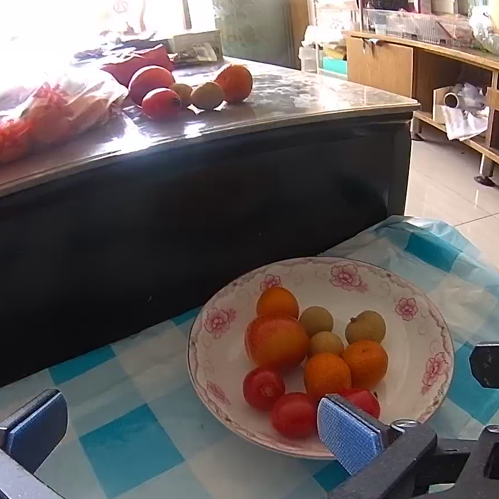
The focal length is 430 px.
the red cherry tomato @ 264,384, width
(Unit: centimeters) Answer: 2.3cm
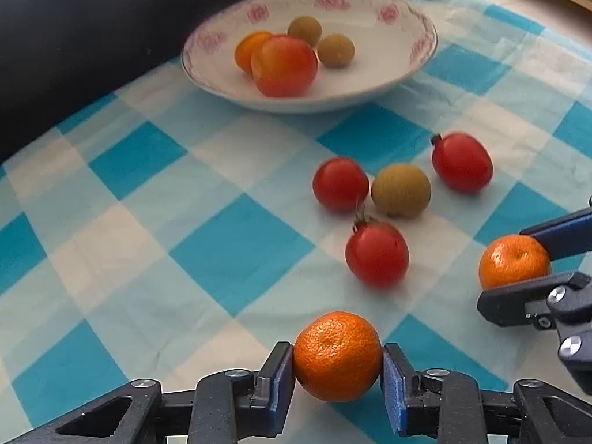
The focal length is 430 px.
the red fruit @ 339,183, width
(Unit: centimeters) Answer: 2.6cm
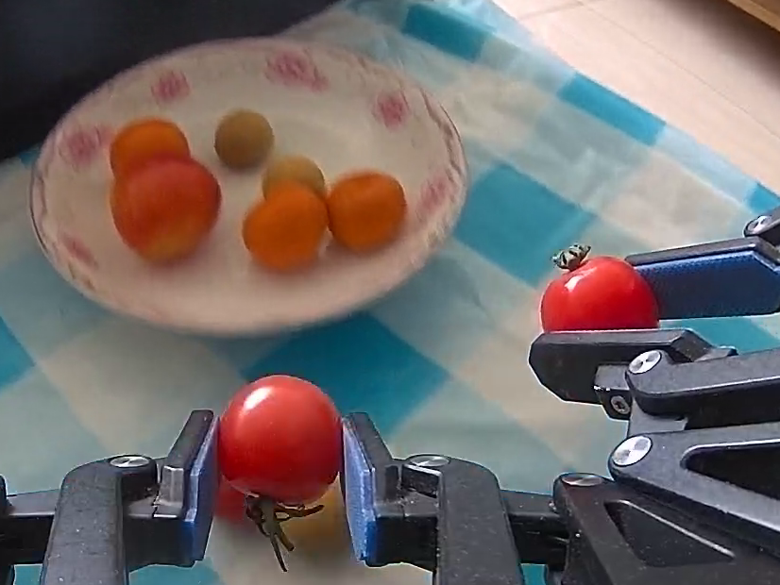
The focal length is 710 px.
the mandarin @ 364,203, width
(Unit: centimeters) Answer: 3.0cm
